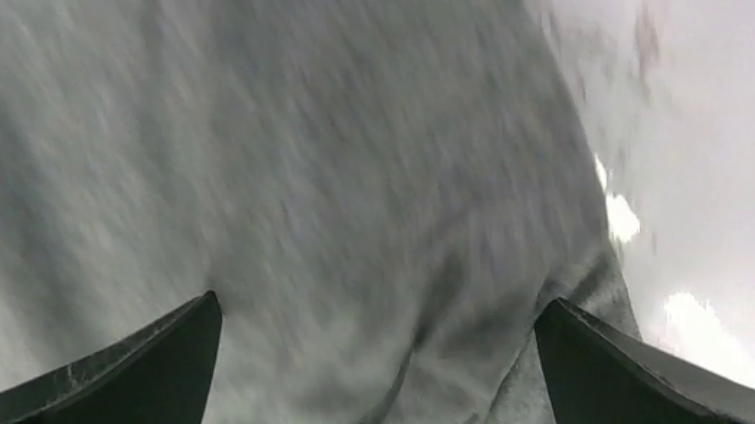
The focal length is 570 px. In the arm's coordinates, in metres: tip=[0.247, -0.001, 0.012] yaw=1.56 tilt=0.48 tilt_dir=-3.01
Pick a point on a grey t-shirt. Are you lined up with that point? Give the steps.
Grey t-shirt: at (286, 98)
Where the gripper would land: (377, 304)
Error right in the picture ≈ -0.022 m
Error up in the picture ≈ 0.055 m
Picture right, in the arm's axes = (cos(yaw), sin(yaw)) = (cos(1.56), sin(1.56)) = (0.011, 1.000)
Picture up, in the arm's axes = (-sin(yaw), cos(yaw)) = (-1.000, 0.011)
Move = error right * picture right + error up * picture up = -0.022 * (0.011, 1.000) + 0.055 * (-1.000, 0.011) = (-0.055, -0.021) m
Goal = tip + move = (0.247, -0.001) + (-0.055, -0.021) = (0.192, -0.022) m
Length of the move = sqrt((-0.055)^2 + (-0.021)^2) = 0.059 m
Lined up (within 0.02 m)? 0.059 >= 0.02, so no
